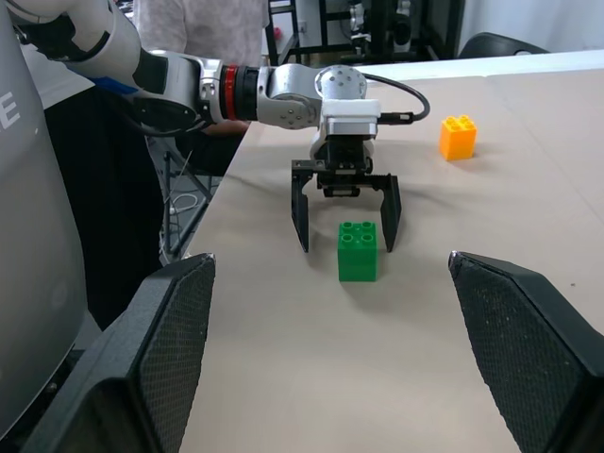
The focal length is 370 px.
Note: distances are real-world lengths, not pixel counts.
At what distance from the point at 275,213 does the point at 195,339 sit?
306 millimetres

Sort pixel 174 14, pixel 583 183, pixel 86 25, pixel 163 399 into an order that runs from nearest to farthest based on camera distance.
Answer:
pixel 163 399 < pixel 86 25 < pixel 583 183 < pixel 174 14

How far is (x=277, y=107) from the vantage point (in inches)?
15.06

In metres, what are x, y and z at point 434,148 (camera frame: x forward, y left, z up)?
(0.459, -0.168, 0.094)

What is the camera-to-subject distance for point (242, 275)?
0.32m

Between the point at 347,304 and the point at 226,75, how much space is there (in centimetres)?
26.2

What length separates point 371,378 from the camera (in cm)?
23.4

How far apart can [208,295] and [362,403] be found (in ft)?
0.55

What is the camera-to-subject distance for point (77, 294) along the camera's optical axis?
32.7cm

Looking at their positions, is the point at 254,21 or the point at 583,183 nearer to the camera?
the point at 583,183

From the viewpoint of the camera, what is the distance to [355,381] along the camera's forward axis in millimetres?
234

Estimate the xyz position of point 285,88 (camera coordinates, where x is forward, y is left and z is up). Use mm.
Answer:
(372, 13, 136)

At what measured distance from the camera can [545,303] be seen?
67 mm

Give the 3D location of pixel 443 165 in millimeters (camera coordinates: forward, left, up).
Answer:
(427, -166, 68)

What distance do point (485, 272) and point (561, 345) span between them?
0.078ft

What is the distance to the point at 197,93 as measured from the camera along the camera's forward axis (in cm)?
39.1

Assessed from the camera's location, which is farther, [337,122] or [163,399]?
[337,122]

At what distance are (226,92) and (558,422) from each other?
384 mm

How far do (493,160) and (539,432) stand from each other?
41.5 centimetres

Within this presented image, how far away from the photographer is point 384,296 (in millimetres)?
288

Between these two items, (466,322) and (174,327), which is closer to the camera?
(174,327)

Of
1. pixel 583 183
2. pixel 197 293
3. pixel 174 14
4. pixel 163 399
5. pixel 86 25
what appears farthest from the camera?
pixel 174 14

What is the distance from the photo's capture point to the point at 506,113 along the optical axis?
0.52 metres
